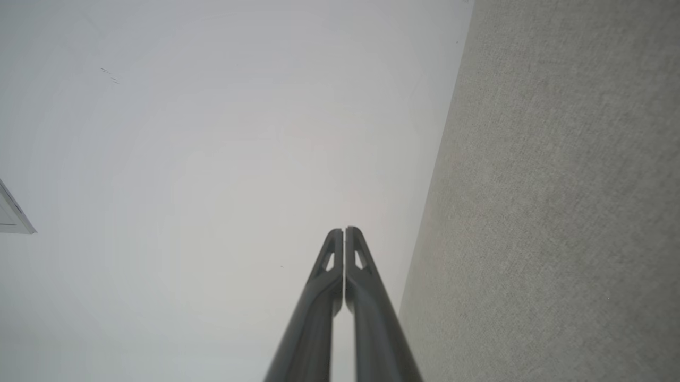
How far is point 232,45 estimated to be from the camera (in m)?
0.447

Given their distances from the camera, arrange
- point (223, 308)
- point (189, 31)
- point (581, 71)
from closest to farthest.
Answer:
point (581, 71), point (189, 31), point (223, 308)

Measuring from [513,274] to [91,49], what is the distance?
70.4 cm

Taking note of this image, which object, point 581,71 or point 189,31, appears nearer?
point 581,71

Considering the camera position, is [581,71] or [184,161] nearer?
[581,71]

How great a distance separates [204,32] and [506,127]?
1.594 ft

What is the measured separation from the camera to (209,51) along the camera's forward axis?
0.450 meters

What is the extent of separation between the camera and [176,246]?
58.8 cm

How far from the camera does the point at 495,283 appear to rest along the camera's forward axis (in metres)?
0.233

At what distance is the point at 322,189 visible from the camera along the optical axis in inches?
21.23

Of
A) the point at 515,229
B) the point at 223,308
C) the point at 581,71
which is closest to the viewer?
the point at 581,71

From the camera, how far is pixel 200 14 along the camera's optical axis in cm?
43.0

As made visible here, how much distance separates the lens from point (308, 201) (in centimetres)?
54.9

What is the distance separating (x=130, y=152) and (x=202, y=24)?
0.936ft

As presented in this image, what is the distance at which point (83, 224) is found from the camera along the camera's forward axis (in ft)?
1.834

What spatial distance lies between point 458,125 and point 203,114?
0.443 meters

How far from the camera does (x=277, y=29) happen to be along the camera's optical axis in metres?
0.440

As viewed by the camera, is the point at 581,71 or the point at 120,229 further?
the point at 120,229

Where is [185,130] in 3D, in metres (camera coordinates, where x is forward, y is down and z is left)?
(0.498, -0.116, 0.296)

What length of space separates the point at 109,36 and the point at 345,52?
41.6 centimetres

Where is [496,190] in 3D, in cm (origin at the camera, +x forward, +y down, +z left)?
(23.6, -0.1, -14.5)

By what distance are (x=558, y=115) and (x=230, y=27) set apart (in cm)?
48.6

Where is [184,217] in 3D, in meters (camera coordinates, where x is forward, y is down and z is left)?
(0.563, 0.058, 0.336)
